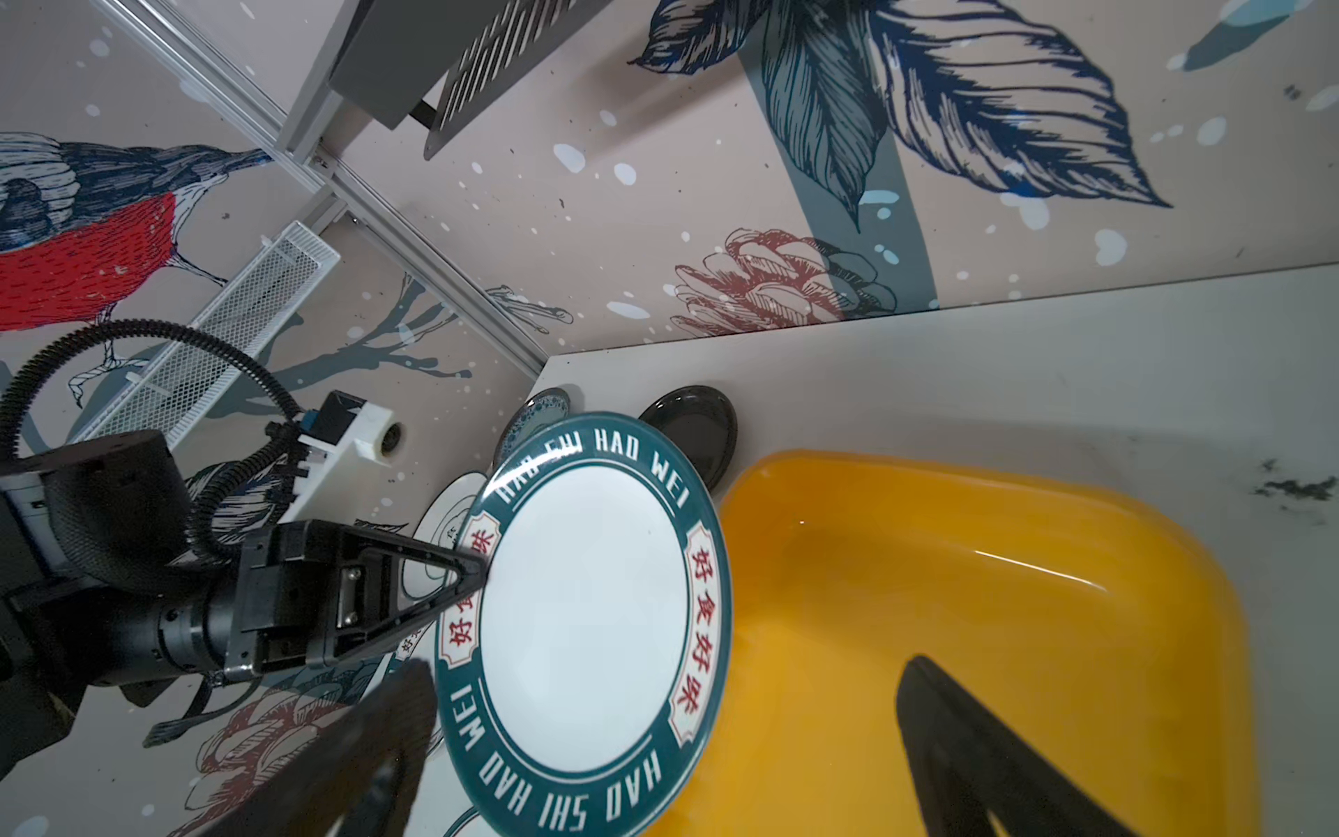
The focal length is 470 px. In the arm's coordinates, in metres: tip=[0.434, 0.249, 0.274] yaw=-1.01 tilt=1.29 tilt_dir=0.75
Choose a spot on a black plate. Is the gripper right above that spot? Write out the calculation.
Black plate: pixel (693, 427)
Where the gripper would land: (929, 816)
Gap right in the picture ≈ -0.127 m
Gap up in the picture ≈ 0.313 m
Picture right, in the arm's axes = (cos(yaw), sin(yaw)) = (cos(-1.01), sin(-1.01)) = (0.532, -0.847)
Picture up, in the arm's axes = (-sin(yaw), cos(yaw)) = (0.847, 0.532)
Move = gap right × picture right + gap up × picture up = -0.127 × (0.532, -0.847) + 0.313 × (0.847, 0.532) = (0.198, 0.274) m
New position = tip + move = (0.434, 0.249) + (0.198, 0.274) = (0.632, 0.523) m
Distance to move = √(0.198² + 0.274²) = 0.338 m
Lined up (within 0.02 m)? 0.338 ≥ 0.02, so no
